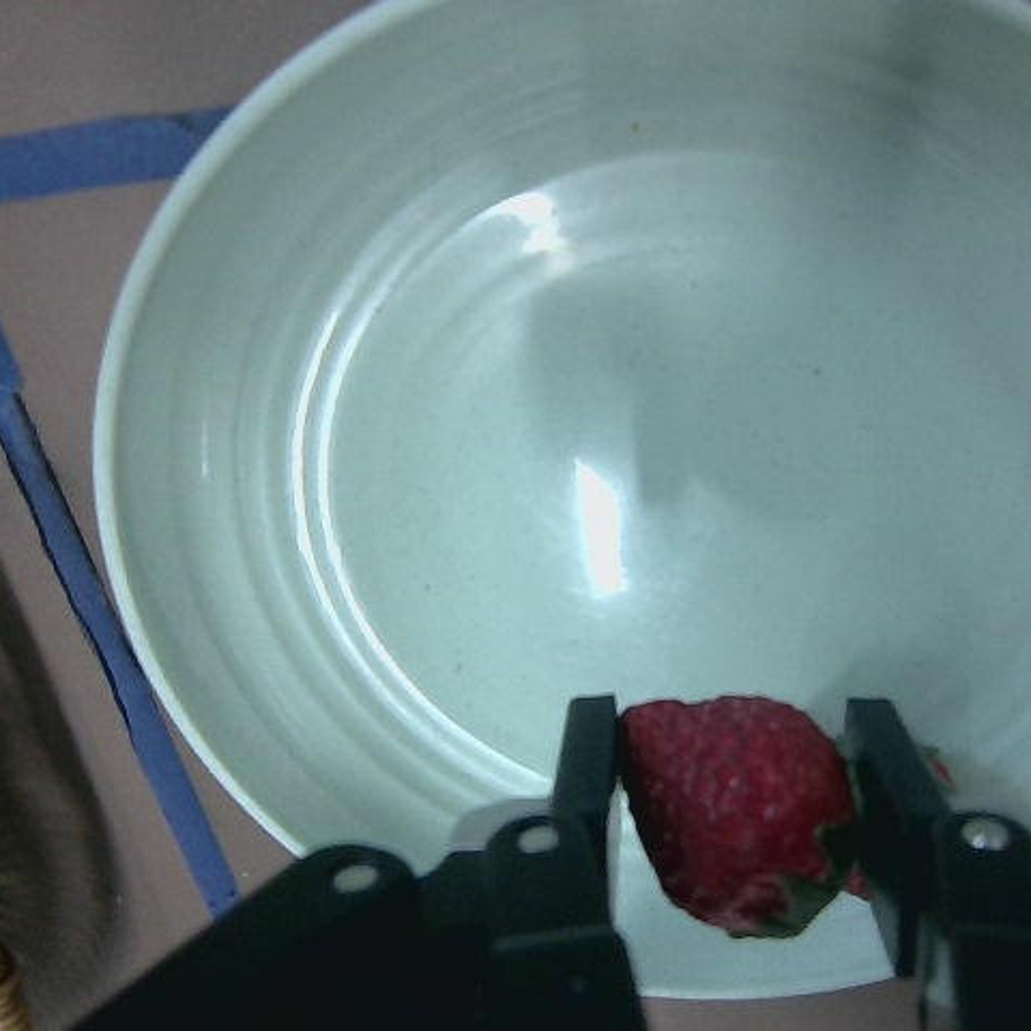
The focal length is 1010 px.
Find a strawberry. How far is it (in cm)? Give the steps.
Location: (739, 793)
Opposite edges: (735, 696), (746, 934)
Apparent size = √((746 - 735)² + (934 - 696)²) = 238 px
Actual size ≈ 3.2 cm
Distance from the camera = focal length · actual size / apparent size = 1010 · 3.2 / 238 = 13.6 cm
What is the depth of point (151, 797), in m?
0.231
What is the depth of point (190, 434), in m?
0.167
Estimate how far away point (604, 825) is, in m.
0.122
